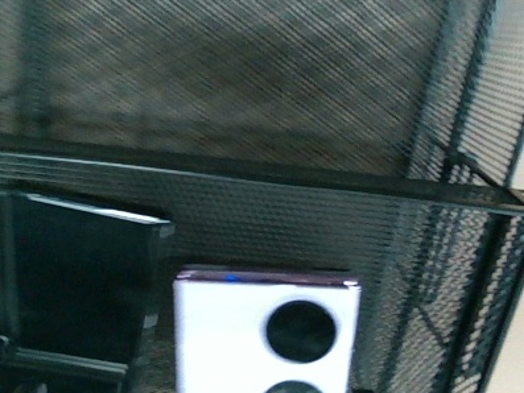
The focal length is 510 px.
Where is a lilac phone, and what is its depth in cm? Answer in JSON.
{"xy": [268, 352], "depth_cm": 22.1}
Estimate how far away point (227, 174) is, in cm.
18.3
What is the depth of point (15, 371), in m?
0.232
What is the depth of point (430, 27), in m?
0.300
